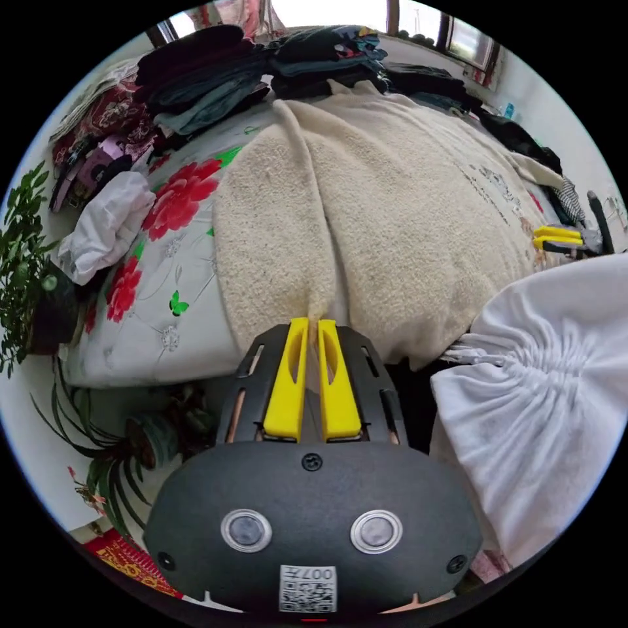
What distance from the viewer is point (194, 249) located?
212mm

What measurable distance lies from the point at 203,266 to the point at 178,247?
0.072 m

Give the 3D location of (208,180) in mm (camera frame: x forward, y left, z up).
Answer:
(237, 193, 247)

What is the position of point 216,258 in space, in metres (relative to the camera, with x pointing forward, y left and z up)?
(0.200, 0.124, 0.075)

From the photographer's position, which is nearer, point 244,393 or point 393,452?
point 393,452

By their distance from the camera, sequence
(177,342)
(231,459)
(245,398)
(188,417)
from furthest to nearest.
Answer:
(188,417)
(177,342)
(245,398)
(231,459)

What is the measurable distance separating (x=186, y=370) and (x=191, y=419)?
962 millimetres

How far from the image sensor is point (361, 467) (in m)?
0.044

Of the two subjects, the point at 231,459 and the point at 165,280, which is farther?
the point at 165,280

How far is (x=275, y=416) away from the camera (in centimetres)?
6.5

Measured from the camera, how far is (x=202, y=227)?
21.9 cm

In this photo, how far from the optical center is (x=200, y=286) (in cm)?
19.9

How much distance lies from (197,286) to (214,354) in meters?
0.088

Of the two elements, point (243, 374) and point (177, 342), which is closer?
point (243, 374)

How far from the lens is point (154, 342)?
0.192m

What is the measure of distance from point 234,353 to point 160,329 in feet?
0.386

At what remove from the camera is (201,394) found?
3.133ft

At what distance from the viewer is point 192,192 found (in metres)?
0.235

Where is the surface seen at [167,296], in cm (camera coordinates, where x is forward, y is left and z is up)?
(20.1, 20.3, 3.2)

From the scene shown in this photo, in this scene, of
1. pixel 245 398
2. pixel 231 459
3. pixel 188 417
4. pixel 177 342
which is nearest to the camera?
pixel 231 459

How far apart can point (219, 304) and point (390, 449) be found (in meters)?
0.208

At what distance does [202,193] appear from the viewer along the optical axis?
0.232m

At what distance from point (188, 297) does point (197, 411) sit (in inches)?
40.99
